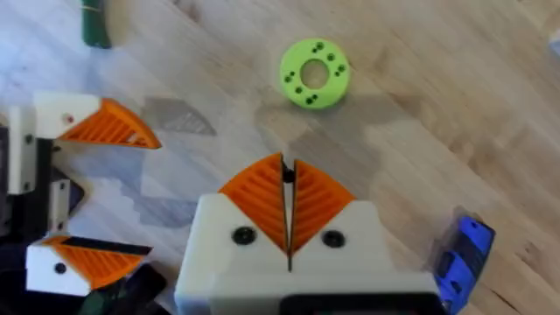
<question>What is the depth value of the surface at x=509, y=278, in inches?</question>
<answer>roughly 17.8 in</answer>
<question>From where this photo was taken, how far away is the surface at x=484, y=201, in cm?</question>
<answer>roughly 43.7 cm</answer>
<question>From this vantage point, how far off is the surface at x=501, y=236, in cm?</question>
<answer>roughly 44.3 cm</answer>
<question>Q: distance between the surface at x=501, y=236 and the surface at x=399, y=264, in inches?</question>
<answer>roughly 5.7 in</answer>
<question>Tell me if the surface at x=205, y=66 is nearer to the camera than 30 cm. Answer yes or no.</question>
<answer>no</answer>
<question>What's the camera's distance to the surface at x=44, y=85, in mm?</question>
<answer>roughly 438 mm</answer>
